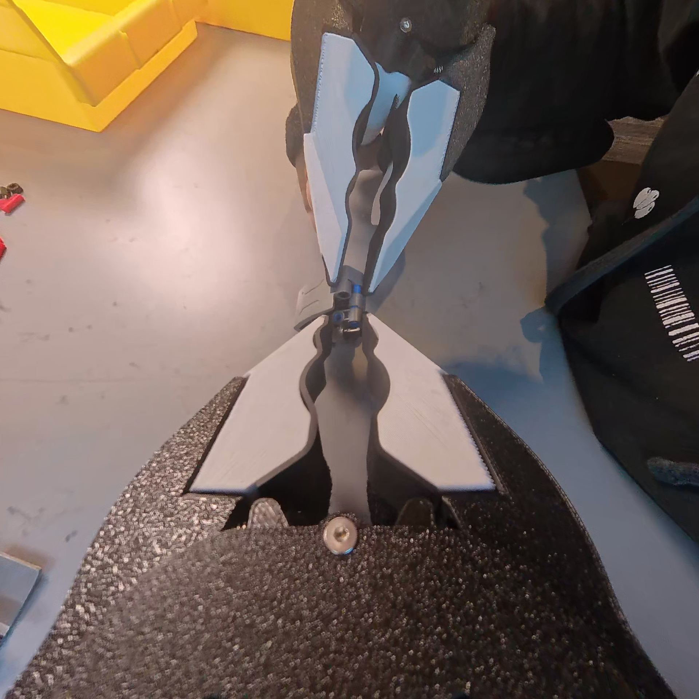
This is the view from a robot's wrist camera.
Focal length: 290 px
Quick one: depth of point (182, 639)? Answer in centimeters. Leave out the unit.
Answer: 4.1
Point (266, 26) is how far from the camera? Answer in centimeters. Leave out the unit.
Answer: 32.9
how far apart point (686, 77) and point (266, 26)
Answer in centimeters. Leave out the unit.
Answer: 38.9
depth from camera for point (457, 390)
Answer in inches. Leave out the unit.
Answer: 3.6
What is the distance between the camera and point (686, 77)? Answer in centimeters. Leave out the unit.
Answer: 19.3
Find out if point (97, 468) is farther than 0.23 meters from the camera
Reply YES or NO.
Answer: NO
